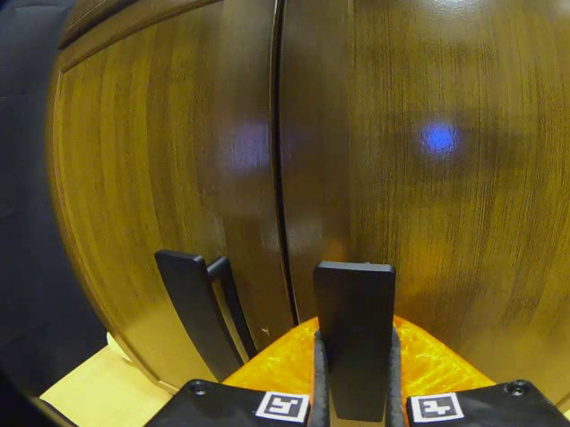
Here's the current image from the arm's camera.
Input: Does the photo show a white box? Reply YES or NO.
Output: NO.
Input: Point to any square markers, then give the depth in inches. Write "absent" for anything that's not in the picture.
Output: <284, 405>, 2.6 inches
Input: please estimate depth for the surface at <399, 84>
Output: ~3.8 inches.
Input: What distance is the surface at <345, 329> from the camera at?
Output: ~4.1 inches.
